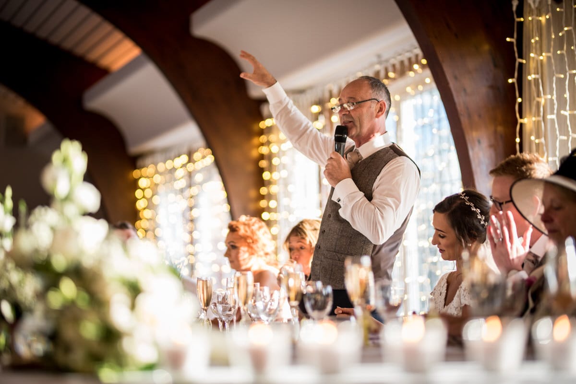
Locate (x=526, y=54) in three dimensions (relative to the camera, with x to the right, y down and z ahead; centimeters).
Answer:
(141, -82, 411)

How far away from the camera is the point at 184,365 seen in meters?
1.29

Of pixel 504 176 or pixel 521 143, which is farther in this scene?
pixel 521 143

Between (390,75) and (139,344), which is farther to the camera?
(390,75)

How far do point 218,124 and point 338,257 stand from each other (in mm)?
4106

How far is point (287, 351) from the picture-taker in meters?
1.41

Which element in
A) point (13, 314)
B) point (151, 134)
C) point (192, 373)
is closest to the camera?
point (192, 373)

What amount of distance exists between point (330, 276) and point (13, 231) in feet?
4.97

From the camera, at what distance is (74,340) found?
4.31 ft

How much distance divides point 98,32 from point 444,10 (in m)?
5.51

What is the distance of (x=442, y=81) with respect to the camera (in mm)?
4117

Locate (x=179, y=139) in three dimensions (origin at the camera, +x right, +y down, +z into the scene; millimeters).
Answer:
(-1432, -695, 9117)

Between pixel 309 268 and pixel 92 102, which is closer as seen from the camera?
pixel 309 268

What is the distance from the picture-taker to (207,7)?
646 centimetres

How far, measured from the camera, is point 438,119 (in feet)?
17.1

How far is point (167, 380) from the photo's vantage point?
132cm

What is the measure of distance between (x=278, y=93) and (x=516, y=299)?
225cm

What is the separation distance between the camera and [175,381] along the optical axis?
1300 mm

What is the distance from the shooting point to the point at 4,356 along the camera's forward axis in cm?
168

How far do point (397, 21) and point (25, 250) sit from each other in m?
4.14

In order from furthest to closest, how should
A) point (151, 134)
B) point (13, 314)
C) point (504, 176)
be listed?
point (151, 134)
point (504, 176)
point (13, 314)

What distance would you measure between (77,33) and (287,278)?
757cm

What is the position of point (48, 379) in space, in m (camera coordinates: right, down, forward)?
(-0.47, 0.37, 1.37)
